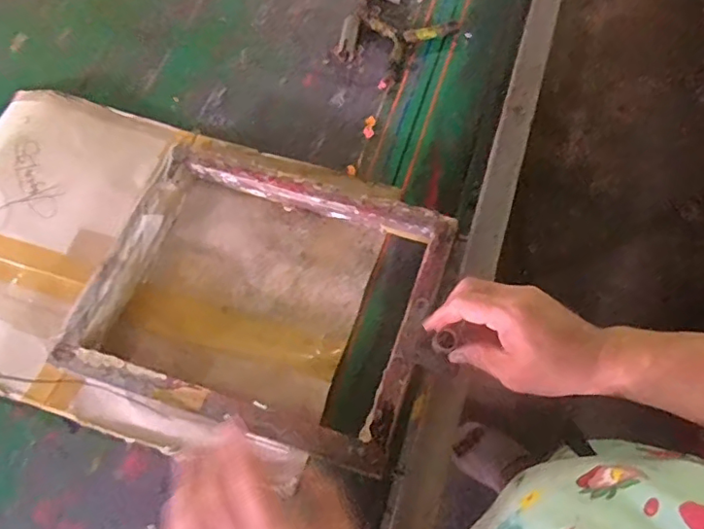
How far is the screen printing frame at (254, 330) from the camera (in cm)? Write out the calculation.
Opposite edges: (105, 258), (420, 363)
True size ≈ 33.6 cm
Size in pixels = √((420 - 105)² + (363 - 258)²) = 332 px
Focal length ≈ 550 px
Depth = focal length × true size / size in pixels = 550 × 33.6 / 332 = 55.7 cm
